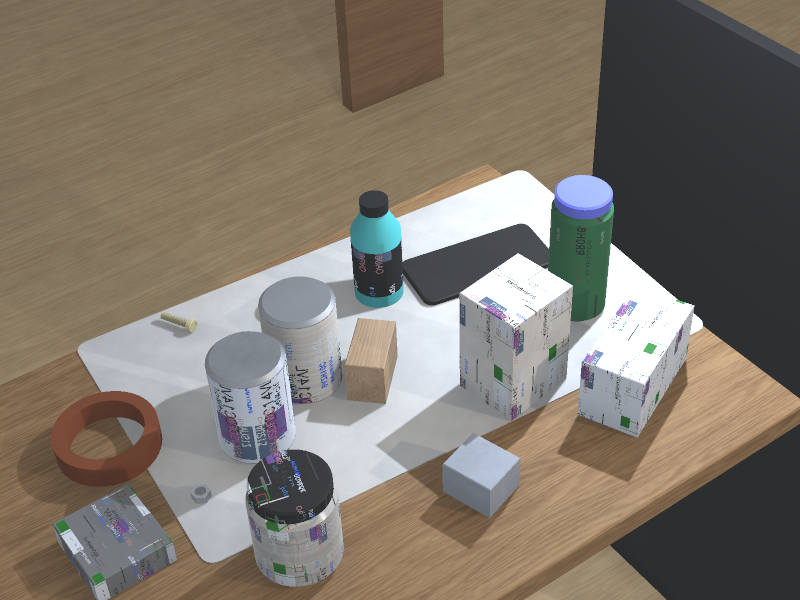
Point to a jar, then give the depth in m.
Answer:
[294, 517], 1.057 m

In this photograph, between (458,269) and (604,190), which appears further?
(458,269)

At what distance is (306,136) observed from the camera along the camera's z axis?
303.5cm

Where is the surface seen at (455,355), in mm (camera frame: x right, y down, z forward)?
(57, 57, 1328)

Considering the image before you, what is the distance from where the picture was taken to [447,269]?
141.7 cm

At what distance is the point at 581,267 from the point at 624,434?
17.6 centimetres

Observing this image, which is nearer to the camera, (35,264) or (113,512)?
(113,512)

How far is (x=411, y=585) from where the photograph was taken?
111.9cm

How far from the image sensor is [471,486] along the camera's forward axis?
1160 mm

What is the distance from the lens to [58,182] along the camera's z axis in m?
2.933

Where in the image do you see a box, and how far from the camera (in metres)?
[114, 542], 1.130 metres

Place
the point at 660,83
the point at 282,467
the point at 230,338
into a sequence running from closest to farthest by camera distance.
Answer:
1. the point at 282,467
2. the point at 230,338
3. the point at 660,83

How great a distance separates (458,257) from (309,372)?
264 mm

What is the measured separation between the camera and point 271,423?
1195mm

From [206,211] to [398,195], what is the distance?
422 mm

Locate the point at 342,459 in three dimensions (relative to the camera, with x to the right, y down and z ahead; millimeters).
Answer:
(-55, 151, 1228)

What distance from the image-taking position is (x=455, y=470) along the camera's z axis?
3.816ft

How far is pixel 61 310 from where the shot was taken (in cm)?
260.5

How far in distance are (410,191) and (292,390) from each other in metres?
1.631
